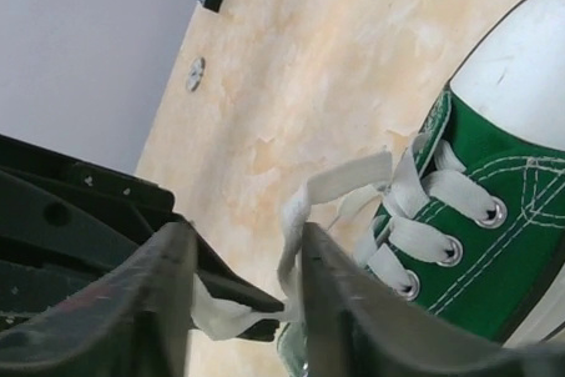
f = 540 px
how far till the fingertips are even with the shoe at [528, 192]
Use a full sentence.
Along the gripper's pointing direction, the shoe at [528, 192] lies ahead of the fingertips by 1.2 cm.
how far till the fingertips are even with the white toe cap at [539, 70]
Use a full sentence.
Along the gripper's pointing direction, the white toe cap at [539, 70] lies ahead of the fingertips by 4.4 cm.
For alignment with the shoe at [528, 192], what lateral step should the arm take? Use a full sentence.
The left/right gap between the gripper fingers and the shoe at [528, 192] measures 8.2 cm right.
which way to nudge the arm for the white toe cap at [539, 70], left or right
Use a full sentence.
To reach the white toe cap at [539, 70], the hand has to go right.
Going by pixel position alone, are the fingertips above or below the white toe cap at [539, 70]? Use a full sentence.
In the image, the fingertips are below the white toe cap at [539, 70].
